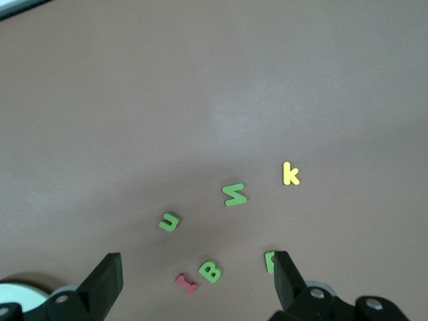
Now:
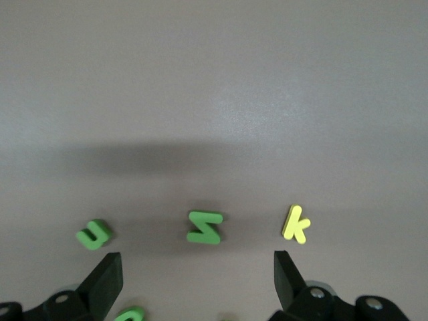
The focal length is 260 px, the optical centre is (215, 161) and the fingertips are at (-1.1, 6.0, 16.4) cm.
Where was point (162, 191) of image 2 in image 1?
[201, 181]
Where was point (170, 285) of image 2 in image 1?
[225, 239]
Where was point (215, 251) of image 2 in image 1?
[245, 207]
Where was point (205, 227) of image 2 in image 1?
[234, 194]
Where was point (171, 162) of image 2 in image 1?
[200, 163]
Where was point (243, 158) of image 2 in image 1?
[243, 144]
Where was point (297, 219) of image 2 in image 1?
[289, 170]
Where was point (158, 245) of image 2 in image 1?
[210, 215]
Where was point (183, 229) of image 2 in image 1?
[221, 199]
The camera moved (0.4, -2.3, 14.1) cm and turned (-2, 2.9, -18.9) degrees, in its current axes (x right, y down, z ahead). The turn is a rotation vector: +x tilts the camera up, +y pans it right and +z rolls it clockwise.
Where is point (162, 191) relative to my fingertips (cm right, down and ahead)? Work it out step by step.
Match in image 1: (201, 181)
Lens distortion: small
Without the rotation = (201, 181) rotated by (2, -2.9, 18.9) degrees = (184, 164)
Shift in y = 164 - 191 = -27 px
Pixels from centre = 164 - 161 = 3 px
Depth = (focal length * move down - pixels from centre * move ahead) / shift = (260 * (-2.3) - 3 * 14.1) / (-27) = (-598 - 42.3) / (-27) = -640.3 / (-27) = 23.7 cm
Right of the camera = (x - centre x) * depth / focal length = (162 - 215) * 23.7 / 260 = -4.8 cm
Down from the camera = (y - centre y) * depth / focal length = (191 - 161) * 23.7 / 260 = 2.7 cm
From the fingertips = (right, down, depth) - fingertips = (-4.8, 2.7, 23.7) - (-1.1, 6.0, 16.4) = (-3.7, -3.3, 7.3) cm
Between the fingers? no
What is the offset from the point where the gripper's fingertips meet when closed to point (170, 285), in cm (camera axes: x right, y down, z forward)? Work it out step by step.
Match in image 1: (225, 239)
Lens distortion: small
Without the rotation = (225, 239) rotated by (2, -2.9, 18.9) degrees = (188, 226)
Shift in y = 226 - 285 = -59 px
Pixels from centre = 226 - 161 = 65 px
Depth = (focal length * move down - pixels from centre * move ahead) / shift = (260 * (-2.3) - 65 * 14.1) / (-59) = (-598 - 916.5) / (-59) = -1514.5 / (-59) = 25.7 cm
Right of the camera: about -4.5 cm
Down from the camera: about 12.4 cm
From the fingertips = (right, down, depth) - fingertips = (-4.5, 12.4, 25.7) - (-1.1, 6.0, 16.4) = (-3.4, 6.4, 9.3) cm
Between the fingers? no
